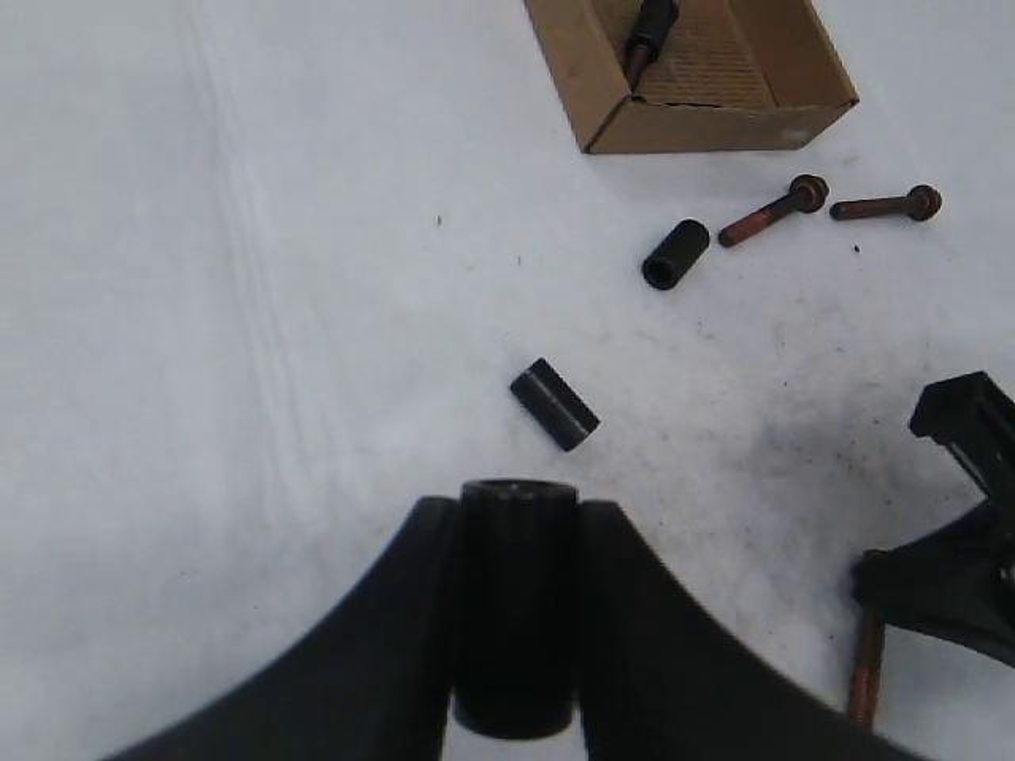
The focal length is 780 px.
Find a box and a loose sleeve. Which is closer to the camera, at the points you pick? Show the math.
Box: at (730, 122), depth ≈ 38.2 cm
Loose sleeve: at (557, 405), depth ≈ 28.9 cm
Compare the depths: 28.9 < 38.2
Closer: loose sleeve
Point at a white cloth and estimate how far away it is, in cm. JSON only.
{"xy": [238, 398], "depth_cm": 26.0}
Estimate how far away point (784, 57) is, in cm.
44.0
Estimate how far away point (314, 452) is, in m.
0.262
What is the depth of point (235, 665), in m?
0.227
